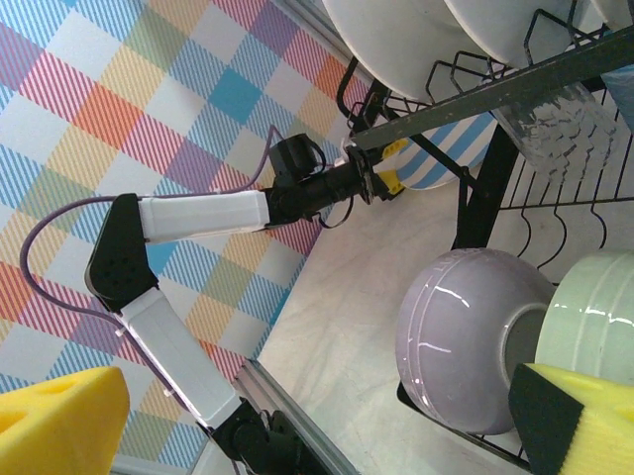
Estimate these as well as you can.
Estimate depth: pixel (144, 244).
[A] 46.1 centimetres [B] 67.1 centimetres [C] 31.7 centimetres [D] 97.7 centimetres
[A] 46.1 centimetres
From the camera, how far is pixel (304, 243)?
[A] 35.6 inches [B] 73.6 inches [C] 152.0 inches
[A] 35.6 inches
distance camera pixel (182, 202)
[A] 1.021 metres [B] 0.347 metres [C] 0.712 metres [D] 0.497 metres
[D] 0.497 metres
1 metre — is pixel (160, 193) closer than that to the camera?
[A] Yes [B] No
[A] Yes
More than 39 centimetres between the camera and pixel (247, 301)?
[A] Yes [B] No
[A] Yes
